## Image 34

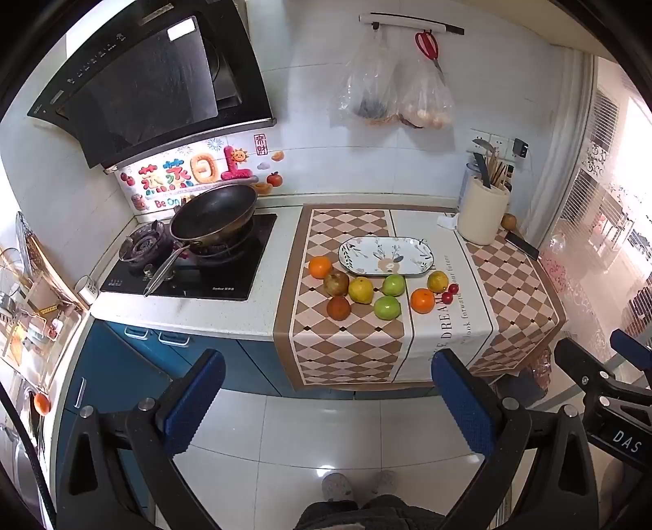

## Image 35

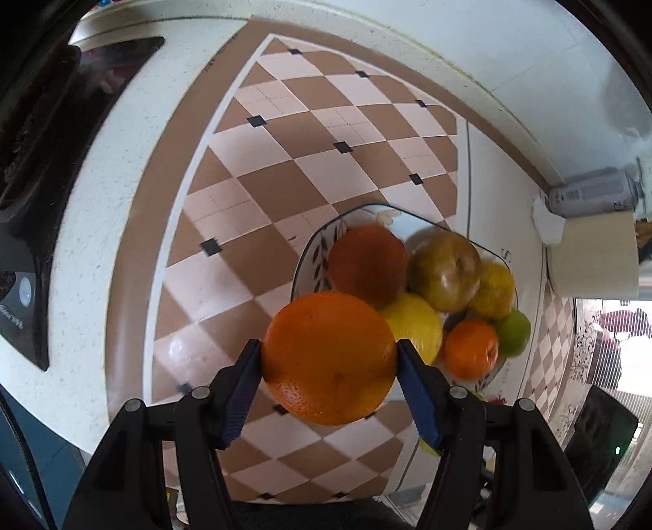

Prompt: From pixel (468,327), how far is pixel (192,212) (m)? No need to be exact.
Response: 0.26m

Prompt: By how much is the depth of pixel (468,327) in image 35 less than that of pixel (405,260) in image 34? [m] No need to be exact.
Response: 0.51m

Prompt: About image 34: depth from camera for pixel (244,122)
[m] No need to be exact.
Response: 0.63m

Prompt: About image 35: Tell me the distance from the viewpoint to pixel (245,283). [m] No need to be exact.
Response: 0.19m

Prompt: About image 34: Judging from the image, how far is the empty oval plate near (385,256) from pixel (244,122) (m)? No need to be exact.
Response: 0.60m

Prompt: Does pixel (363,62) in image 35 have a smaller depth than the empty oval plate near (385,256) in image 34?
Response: yes

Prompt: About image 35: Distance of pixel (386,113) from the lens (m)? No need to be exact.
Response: 0.23m

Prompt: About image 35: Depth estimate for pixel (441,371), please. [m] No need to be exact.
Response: 0.23m

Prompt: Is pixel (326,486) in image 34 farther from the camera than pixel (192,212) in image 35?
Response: yes

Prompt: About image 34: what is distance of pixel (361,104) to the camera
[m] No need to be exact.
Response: 0.56m

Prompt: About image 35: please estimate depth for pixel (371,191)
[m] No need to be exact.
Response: 0.22m

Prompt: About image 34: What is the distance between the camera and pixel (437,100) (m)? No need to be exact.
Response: 0.54m

